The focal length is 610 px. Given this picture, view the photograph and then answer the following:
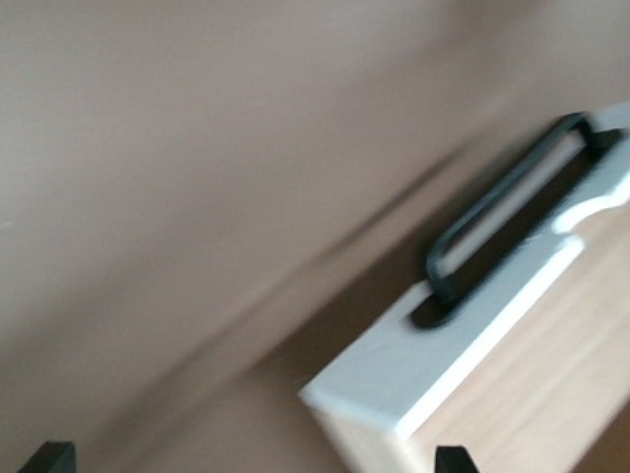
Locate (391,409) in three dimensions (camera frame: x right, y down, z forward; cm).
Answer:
(3.4, 7.8, 27.5)

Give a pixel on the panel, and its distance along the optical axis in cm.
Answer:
[496, 299], 30.5 cm

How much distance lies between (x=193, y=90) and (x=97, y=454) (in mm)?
236

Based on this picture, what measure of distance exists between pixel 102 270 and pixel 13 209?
0.061 m

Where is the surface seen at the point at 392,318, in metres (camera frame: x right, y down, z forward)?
(0.046, 0.049, 0.369)

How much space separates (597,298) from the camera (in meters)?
0.448

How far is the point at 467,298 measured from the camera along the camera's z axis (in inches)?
12.61

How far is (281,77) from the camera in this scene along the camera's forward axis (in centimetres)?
43.0

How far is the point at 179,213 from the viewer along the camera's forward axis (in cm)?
38.9

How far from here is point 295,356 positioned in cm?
44.1

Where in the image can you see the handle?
(511, 213)

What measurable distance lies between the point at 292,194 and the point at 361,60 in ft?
0.403

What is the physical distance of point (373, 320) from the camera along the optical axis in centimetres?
48.1

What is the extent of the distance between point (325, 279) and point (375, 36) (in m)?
0.194

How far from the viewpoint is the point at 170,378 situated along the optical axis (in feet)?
1.271

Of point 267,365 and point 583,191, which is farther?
point 267,365

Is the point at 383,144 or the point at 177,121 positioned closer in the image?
the point at 177,121

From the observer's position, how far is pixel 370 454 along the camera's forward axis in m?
0.312

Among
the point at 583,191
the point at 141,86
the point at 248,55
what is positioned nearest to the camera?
the point at 583,191
